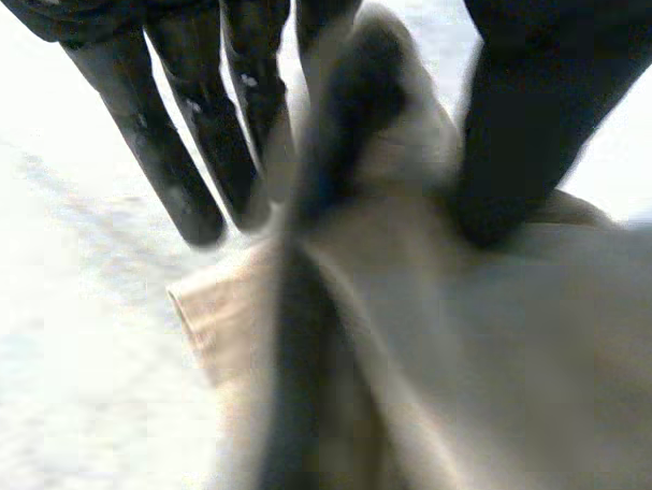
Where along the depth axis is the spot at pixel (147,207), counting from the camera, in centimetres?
63.8 cm
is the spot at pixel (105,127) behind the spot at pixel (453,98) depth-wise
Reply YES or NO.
NO
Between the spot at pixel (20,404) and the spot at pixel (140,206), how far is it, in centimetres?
31.0 cm
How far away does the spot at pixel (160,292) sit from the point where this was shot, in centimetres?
62.3 cm
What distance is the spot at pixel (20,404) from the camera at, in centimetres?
54.7 cm
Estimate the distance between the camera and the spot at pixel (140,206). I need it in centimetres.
63.5 cm
